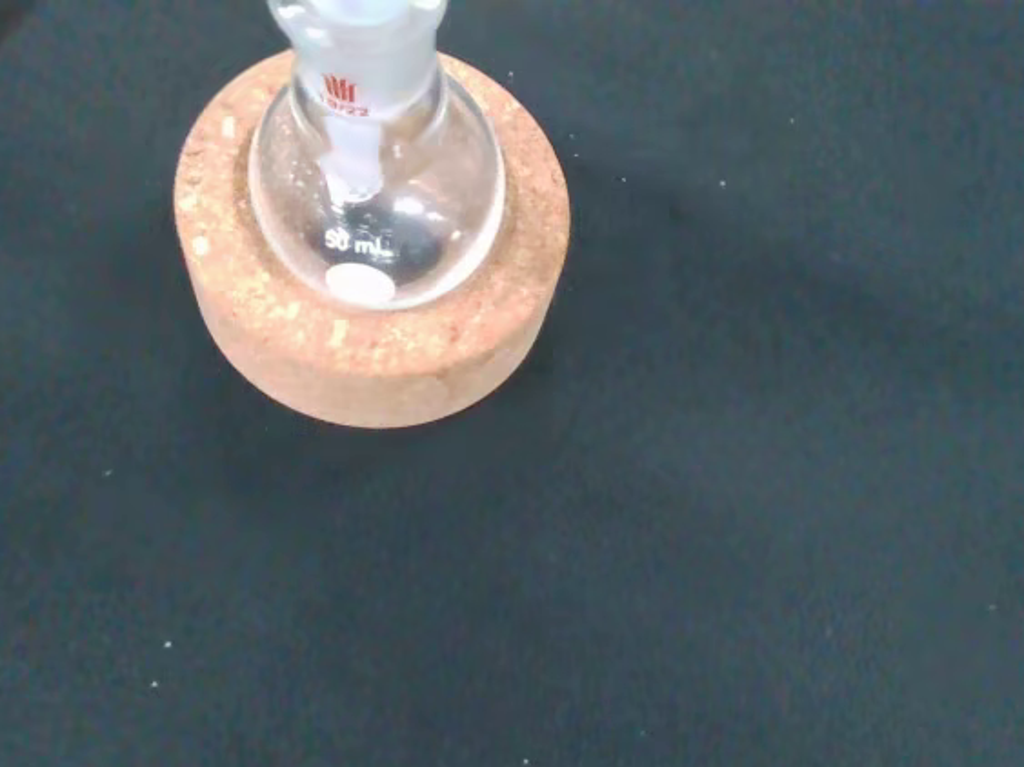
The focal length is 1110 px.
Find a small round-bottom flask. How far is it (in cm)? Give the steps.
Pixel: (377, 168)
Opposite edges: (250, 155), (501, 155)
Span in pixels = 501 − 250 = 251 px
Real span ≈ 4.9 cm
Depth = focal length × real span ÷ span in pixels = 1110 × 4.9 ÷ 251 = 21.7 cm
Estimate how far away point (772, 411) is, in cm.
25.7
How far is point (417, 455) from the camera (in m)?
0.238
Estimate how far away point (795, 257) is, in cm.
27.4
